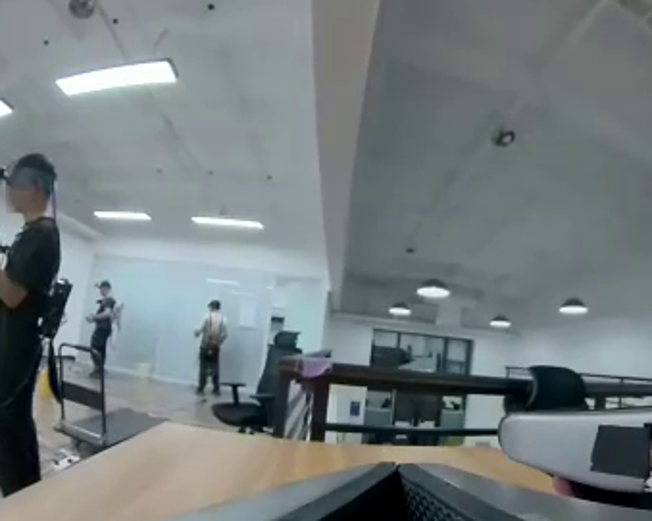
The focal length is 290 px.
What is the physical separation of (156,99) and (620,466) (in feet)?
14.902

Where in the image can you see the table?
(114, 498)

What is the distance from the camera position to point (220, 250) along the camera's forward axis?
229.97 inches

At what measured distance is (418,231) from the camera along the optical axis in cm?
473.5

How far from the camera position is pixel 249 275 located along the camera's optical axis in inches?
226.19

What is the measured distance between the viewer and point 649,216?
251.3cm

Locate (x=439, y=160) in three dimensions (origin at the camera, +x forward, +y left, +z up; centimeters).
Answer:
(326.3, -129.0, 122.9)

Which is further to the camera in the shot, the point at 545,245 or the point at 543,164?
the point at 545,245

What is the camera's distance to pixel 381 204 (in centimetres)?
435.5

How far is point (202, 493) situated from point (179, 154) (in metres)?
4.931

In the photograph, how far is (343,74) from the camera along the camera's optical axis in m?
1.231

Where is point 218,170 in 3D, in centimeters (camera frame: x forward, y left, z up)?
(481.2, 176.5, 149.2)

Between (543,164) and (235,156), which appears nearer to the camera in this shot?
(543,164)

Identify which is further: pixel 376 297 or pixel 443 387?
pixel 376 297

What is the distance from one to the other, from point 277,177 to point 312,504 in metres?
5.074

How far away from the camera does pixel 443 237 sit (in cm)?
466.4

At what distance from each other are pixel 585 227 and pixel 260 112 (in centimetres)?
473.2

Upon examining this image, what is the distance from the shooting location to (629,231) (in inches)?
114.83
